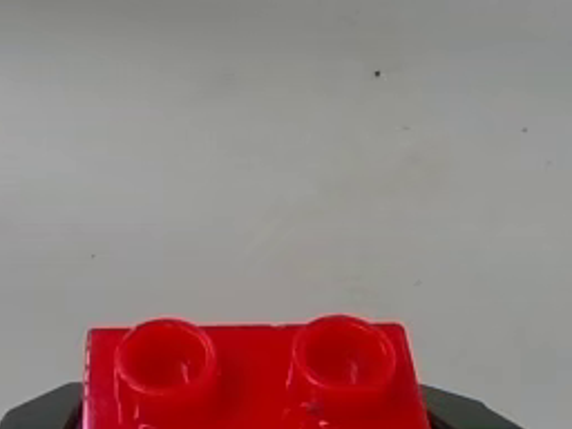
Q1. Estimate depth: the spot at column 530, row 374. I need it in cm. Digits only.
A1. 12.0

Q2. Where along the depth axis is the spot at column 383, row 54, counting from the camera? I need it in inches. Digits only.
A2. 6.2

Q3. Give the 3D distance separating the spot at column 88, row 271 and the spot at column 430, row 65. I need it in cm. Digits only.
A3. 6.9

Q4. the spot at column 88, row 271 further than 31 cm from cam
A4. No

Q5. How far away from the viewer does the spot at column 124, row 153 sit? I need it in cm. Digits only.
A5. 13.8

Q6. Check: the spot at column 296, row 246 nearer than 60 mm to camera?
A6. No

